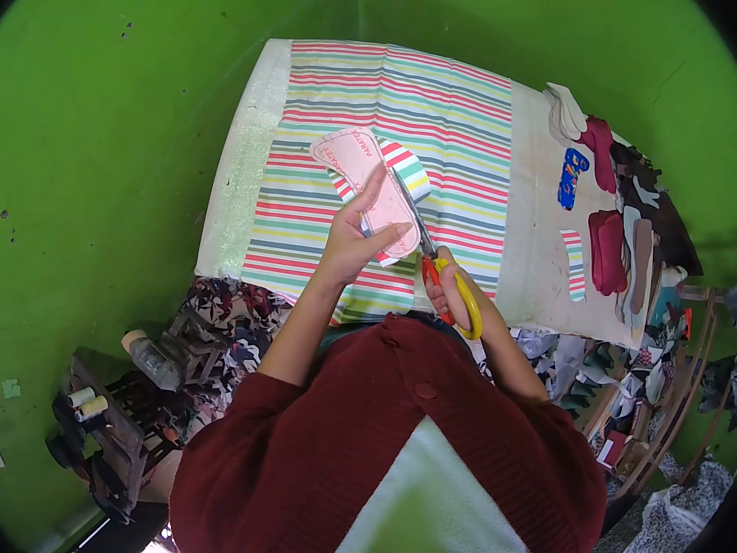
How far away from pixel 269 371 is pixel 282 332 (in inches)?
2.13

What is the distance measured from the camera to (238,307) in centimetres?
116.3

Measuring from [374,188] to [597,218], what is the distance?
0.600 metres

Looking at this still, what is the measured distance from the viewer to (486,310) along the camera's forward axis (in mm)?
307

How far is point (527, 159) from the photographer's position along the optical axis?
1.717ft

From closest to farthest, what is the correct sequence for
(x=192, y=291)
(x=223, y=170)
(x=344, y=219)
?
(x=344, y=219)
(x=223, y=170)
(x=192, y=291)

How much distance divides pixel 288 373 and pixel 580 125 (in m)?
0.825

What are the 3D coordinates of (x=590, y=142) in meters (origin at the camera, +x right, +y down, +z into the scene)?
(0.578, -0.340, 0.502)

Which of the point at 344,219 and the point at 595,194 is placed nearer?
the point at 344,219

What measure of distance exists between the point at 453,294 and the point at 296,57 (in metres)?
0.630

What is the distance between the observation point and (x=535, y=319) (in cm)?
51.9

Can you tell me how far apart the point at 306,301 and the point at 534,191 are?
1.740ft

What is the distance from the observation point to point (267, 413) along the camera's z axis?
25.0 centimetres

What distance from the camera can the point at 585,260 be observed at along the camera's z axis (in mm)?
525

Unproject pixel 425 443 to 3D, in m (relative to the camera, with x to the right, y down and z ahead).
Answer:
(0.043, 0.124, 0.183)

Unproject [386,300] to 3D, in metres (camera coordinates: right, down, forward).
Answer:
(0.032, 0.043, 0.514)

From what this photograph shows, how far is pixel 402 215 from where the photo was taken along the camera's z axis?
0.308 m

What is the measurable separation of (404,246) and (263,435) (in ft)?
0.782

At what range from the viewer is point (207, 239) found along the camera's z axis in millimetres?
506

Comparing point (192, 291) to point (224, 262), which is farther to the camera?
point (192, 291)

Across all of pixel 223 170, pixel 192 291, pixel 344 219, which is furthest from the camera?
pixel 192 291

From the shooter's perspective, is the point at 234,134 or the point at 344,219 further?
the point at 234,134

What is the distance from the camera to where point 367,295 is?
1.674 feet
